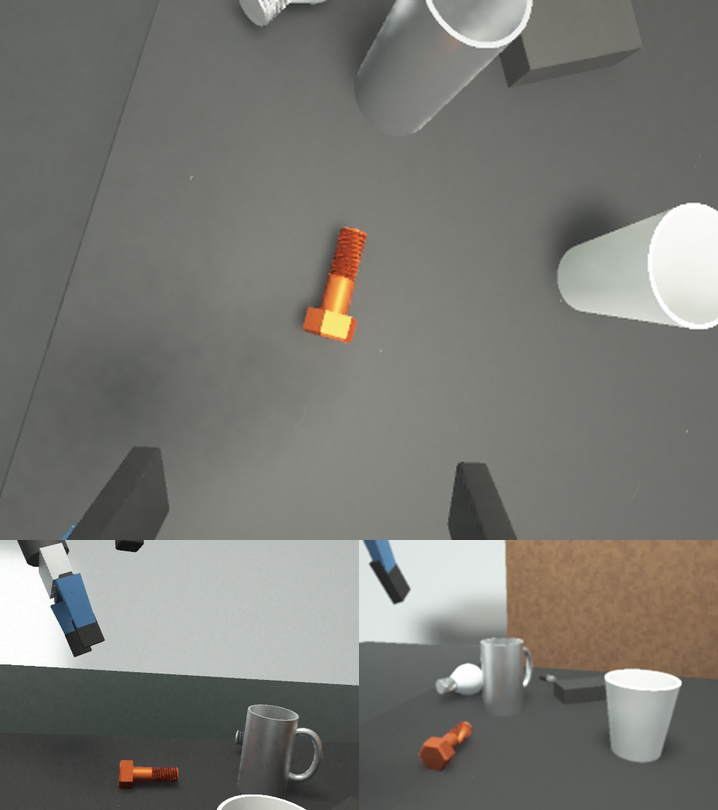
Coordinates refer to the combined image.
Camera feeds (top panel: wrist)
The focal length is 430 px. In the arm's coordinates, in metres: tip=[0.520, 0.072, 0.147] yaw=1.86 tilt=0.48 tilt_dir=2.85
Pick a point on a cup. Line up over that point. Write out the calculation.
Cup: pixel (680, 270)
Where the gripper would land: (261, 392)
Offset right in the picture ≈ 0.306 m
Offset up in the picture ≈ 0.099 m
Picture right, in the arm's axes = (cos(yaw), sin(yaw)) = (cos(1.86), sin(1.86)) = (-0.285, 0.958)
Picture up, in the arm's axes = (-sin(yaw), cos(yaw)) = (-0.958, -0.285)
Move = offset right × picture right + offset up × picture up = 0.306 × (-0.285, 0.958) + 0.099 × (-0.958, -0.285) = (-0.182, 0.265) m
New position = tip + move = (0.520, 0.072) + (-0.182, 0.265) = (0.338, 0.337) m
Distance to move = √((-0.182)² + 0.265²) = 0.321 m
Lined up before the move (within 0.02 m)? 0.321 ≥ 0.02, so no
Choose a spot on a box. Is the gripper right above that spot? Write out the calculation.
Box: pixel (570, 38)
Where the gripper would land: (261, 392)
Offset right in the picture ≈ 0.227 m
Offset up in the picture ≈ 0.280 m
Picture right, in the arm's axes = (cos(yaw), sin(yaw)) = (cos(1.86), sin(1.86)) = (-0.285, 0.958)
Picture up, in the arm's axes = (-sin(yaw), cos(yaw)) = (-0.958, -0.285)
Move = offset right × picture right + offset up × picture up = 0.227 × (-0.285, 0.958) + 0.280 × (-0.958, -0.285) = (-0.333, 0.138) m
New position = tip + move = (0.520, 0.072) + (-0.333, 0.138) = (0.187, 0.210) m
Distance to move = √((-0.333)² + 0.138²) = 0.360 m
Lined up (within 0.02 m)? 0.360 ≥ 0.02, so no
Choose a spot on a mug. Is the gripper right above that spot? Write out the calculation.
Mug: pixel (431, 56)
Where the gripper would land: (261, 392)
Offset right in the picture ≈ 0.077 m
Offset up in the picture ≈ 0.198 m
Picture right, in the arm's axes = (cos(yaw), sin(yaw)) = (cos(1.86), sin(1.86)) = (-0.285, 0.958)
Picture up, in the arm's axes = (-sin(yaw), cos(yaw)) = (-0.958, -0.285)
Move = offset right × picture right + offset up × picture up = 0.077 × (-0.285, 0.958) + 0.198 × (-0.958, -0.285) = (-0.212, 0.017) m
New position = tip + move = (0.520, 0.072) + (-0.212, 0.017) = (0.308, 0.089) m
Distance to move = √((-0.212)² + 0.017²) = 0.213 m
Lined up (within 0.02 m)? 0.213 ≥ 0.02, so no
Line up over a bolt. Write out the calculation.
Bolt: pixel (338, 290)
Where the gripper would land: (261, 392)
Offset right in the picture ≈ 0.047 m
Offset up in the picture ≈ 0.071 m
Picture right, in the arm's axes = (cos(yaw), sin(yaw)) = (cos(1.86), sin(1.86)) = (-0.285, 0.958)
Picture up, in the arm's axes = (-sin(yaw), cos(yaw)) = (-0.958, -0.285)
Move = offset right × picture right + offset up × picture up = 0.047 × (-0.285, 0.958) + 0.071 × (-0.958, -0.285) = (-0.081, 0.025) m
New position = tip + move = (0.520, 0.072) + (-0.081, 0.025) = (0.439, 0.097) m
Distance to move = √((-0.081)² + 0.025²) = 0.085 m
Lined up before the move (within 0.02 m)? 0.085 ≥ 0.02, so no
